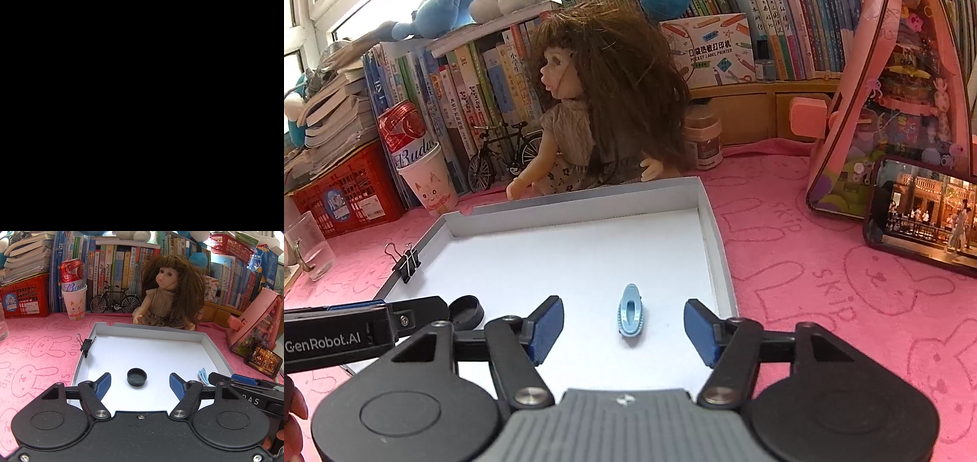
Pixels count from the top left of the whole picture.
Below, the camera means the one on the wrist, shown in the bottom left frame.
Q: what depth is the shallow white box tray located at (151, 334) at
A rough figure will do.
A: 33 centimeters
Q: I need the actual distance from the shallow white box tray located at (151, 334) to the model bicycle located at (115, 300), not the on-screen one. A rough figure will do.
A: 19 centimeters
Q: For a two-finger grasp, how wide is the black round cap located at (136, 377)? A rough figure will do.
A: 3 centimeters
